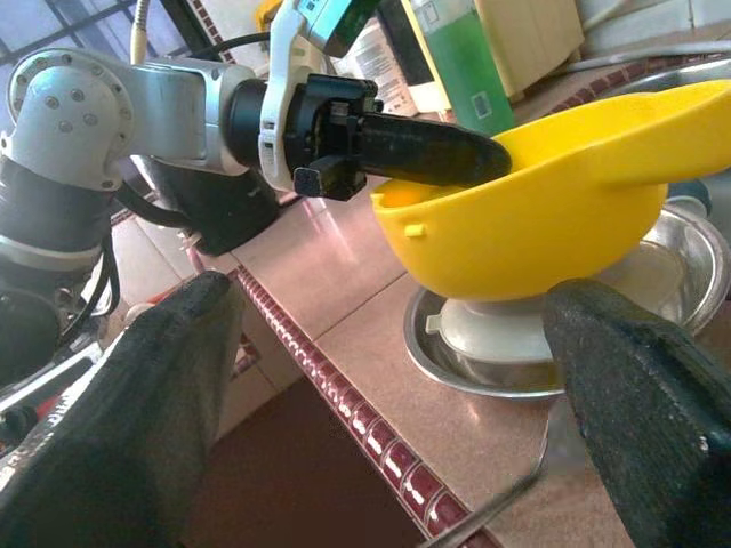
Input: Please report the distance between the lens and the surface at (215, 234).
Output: 68.1 centimetres
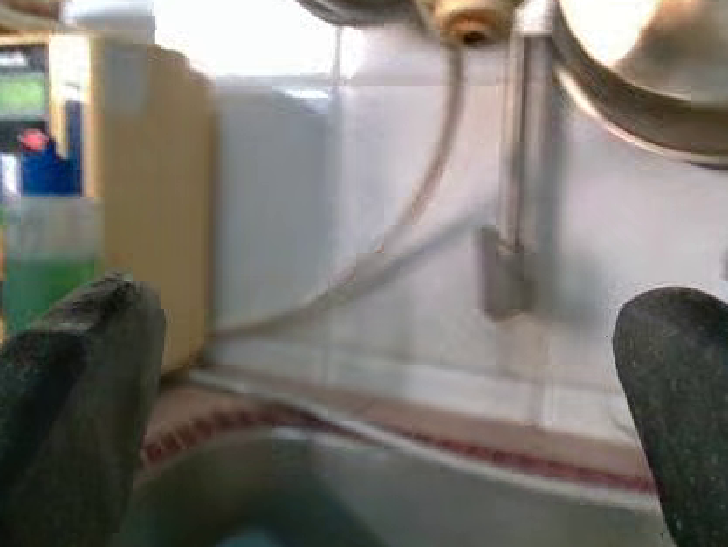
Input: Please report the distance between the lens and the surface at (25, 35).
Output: 52.7 centimetres
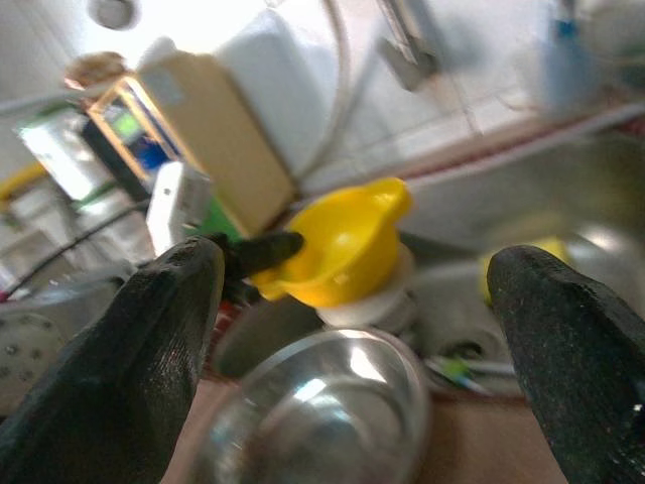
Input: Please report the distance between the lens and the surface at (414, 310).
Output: 53.6 centimetres
